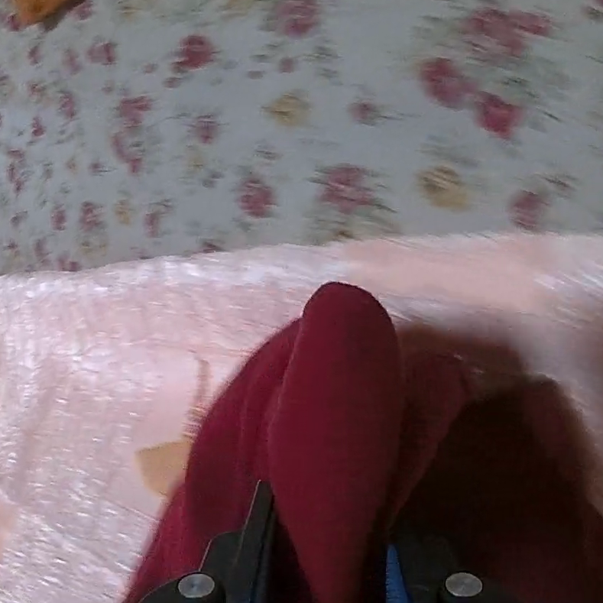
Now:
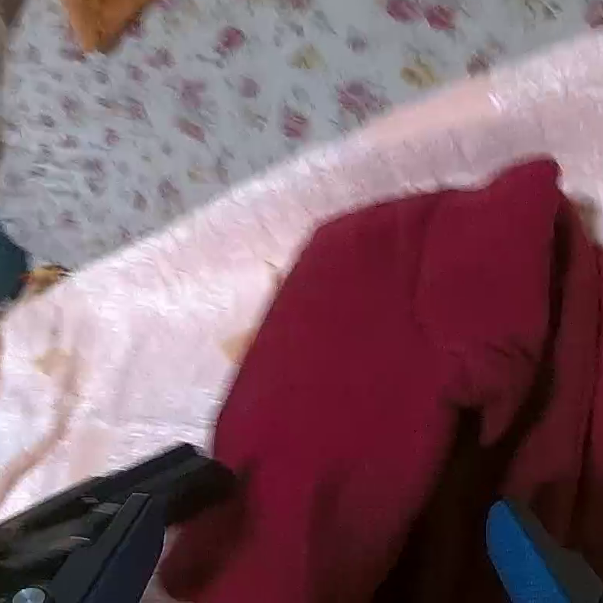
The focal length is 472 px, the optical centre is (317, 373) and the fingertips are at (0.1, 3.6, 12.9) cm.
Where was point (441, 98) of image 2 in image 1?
[466, 241]
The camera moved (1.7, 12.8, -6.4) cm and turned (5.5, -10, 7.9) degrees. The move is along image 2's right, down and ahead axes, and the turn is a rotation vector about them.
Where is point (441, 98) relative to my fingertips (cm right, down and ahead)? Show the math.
In image 1: (466, 241)
Lens distortion: too large to triangulate
Estimated depth ≈ 25.4 cm
Right of the camera ≈ 7.9 cm
Down from the camera ≈ -17.3 cm
From the fingertips = (right, down, depth) - fingertips = (7.9, -17.3, 25.4) - (0.1, 3.6, 12.9) = (7.8, -20.9, 12.5) cm
Between the fingers? no
